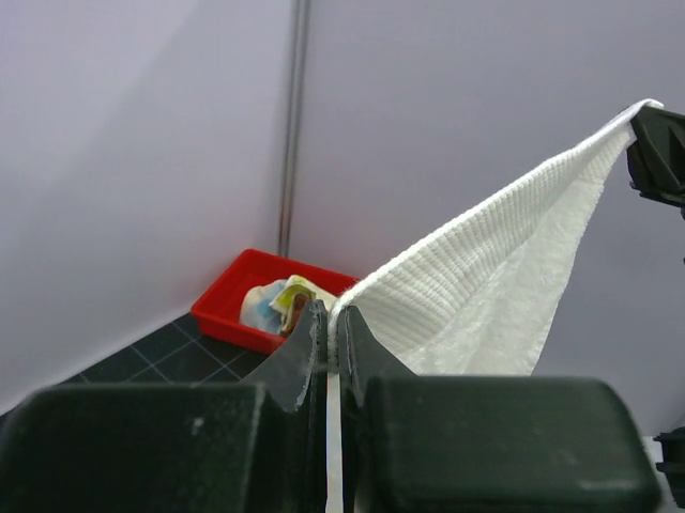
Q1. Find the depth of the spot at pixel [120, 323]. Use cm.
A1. 89.9 centimeters or so.

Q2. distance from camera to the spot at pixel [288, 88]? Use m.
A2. It's about 1.024 meters away.

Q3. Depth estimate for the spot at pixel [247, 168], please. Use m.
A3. 1.024 meters from the camera.

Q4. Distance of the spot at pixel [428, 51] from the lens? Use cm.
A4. I'd say 83.5 centimeters.

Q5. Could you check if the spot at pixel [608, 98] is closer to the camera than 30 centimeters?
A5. Nope.

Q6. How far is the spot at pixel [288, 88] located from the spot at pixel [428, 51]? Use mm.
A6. I get 359 millimeters.

